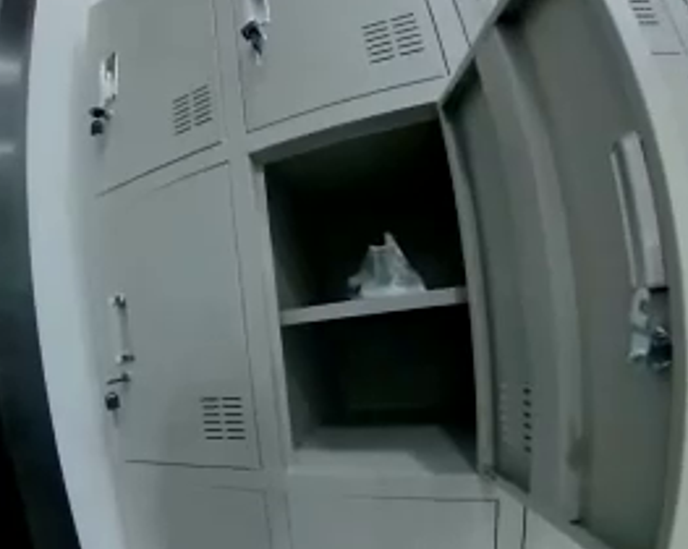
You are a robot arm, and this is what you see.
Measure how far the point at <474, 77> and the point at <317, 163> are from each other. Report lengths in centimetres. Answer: 25.3 centimeters.
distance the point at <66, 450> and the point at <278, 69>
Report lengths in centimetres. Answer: 65.1 centimeters.
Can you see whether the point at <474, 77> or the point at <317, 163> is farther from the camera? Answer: The point at <317, 163>.
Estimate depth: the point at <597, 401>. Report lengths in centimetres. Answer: 25.2 centimeters.
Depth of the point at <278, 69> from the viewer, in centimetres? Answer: 52.2 centimeters.
